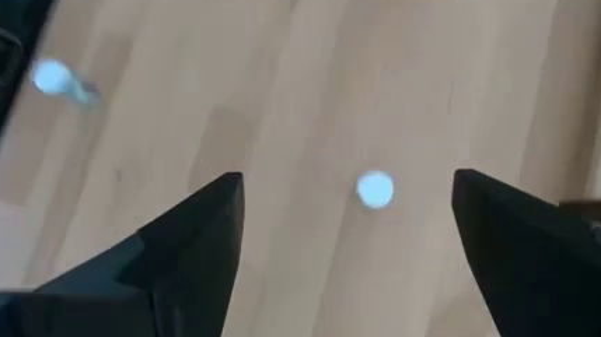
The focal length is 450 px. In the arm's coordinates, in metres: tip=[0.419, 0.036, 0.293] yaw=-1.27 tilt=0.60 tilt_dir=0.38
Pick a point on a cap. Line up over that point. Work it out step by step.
Cap: at (376, 190)
Going straight down, the gripper lands at: (342, 216)
Offset right in the picture ≈ 0.024 m
Offset up in the picture ≈ 0.017 m
Picture right, in the arm's axes = (cos(yaw), sin(yaw)) = (cos(-1.27), sin(-1.27)) = (0.296, -0.955)
Picture up, in the arm's axes = (-sin(yaw), cos(yaw)) = (0.955, 0.296)
Move = offset right × picture right + offset up × picture up = 0.024 × (0.296, -0.955) + 0.017 × (0.955, 0.296) = (0.023, -0.018) m
Target = tip + move = (0.419, 0.036) + (0.023, -0.018) = (0.442, 0.018) m
Length of the move = √(0.023² + (-0.018)²) = 0.029 m
Lined up already (within 0.02 m)? 0.029 ≥ 0.02, so no
